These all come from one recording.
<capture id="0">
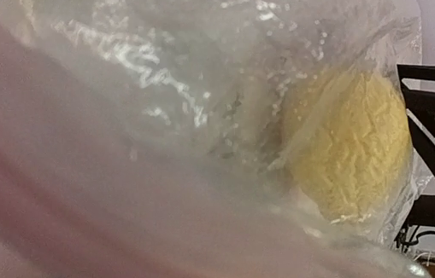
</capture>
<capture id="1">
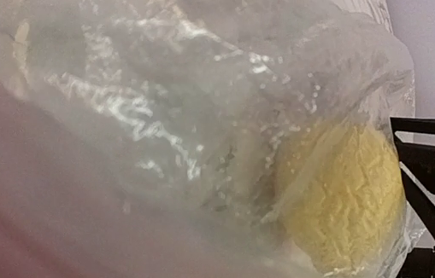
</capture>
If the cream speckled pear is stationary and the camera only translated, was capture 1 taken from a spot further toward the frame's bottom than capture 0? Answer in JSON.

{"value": "no"}

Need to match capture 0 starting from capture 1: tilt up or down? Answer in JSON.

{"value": "down"}

